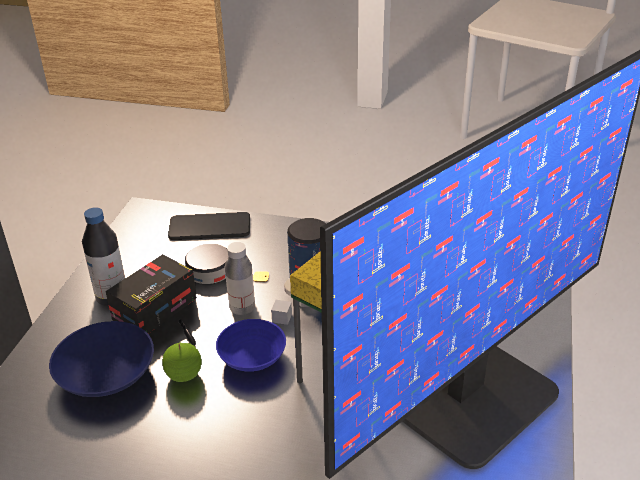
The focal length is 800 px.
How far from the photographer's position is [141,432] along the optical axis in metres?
1.157

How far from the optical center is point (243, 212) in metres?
1.594

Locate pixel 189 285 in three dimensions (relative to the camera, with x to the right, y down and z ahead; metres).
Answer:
(-0.223, 0.078, 1.365)

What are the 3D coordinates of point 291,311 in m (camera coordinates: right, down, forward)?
(-0.048, 0.121, 1.352)

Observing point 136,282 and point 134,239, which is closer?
point 136,282

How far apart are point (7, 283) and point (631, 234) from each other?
75.96 inches

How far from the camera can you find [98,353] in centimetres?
128.3

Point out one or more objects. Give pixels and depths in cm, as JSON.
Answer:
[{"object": "bowl", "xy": [251, 344], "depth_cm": 129.5}]

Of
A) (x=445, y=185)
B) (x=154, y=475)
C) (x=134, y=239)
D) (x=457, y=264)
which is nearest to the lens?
(x=445, y=185)

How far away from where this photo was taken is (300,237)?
4.429ft

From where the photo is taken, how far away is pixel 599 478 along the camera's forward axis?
1.869 meters

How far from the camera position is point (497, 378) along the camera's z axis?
1.217m

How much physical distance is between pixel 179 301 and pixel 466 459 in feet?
1.804

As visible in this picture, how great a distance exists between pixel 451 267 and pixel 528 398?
0.341 meters

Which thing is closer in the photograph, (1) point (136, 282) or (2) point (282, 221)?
(1) point (136, 282)

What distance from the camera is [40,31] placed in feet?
11.066

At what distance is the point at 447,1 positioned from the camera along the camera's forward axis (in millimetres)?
4417

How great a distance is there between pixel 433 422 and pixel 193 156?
7.017ft
